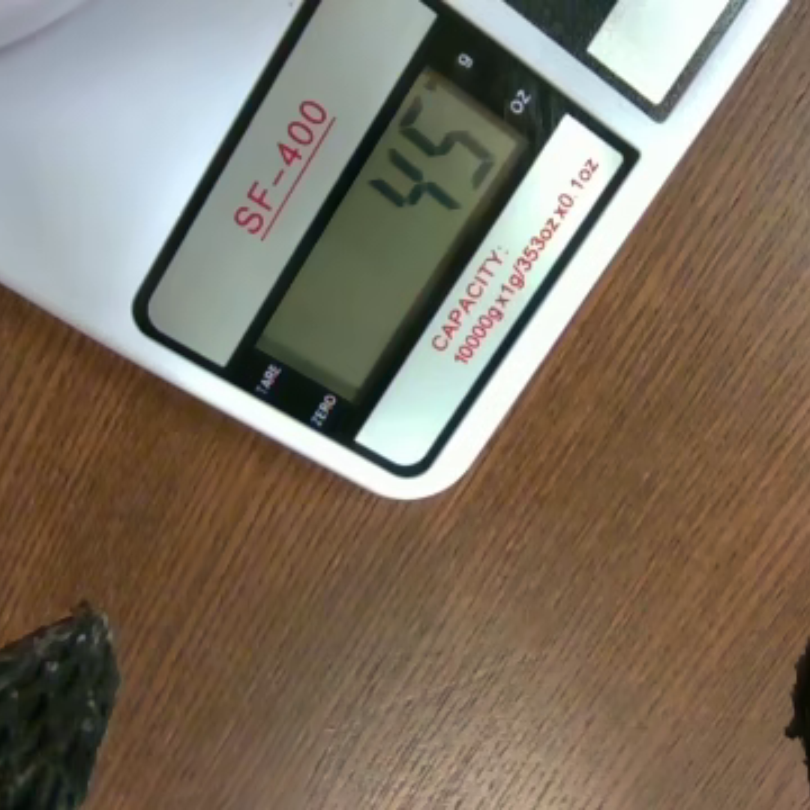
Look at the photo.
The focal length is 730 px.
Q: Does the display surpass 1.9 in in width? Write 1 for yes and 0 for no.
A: 0
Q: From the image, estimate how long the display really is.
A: ~2 in
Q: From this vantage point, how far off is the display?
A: ~5 in
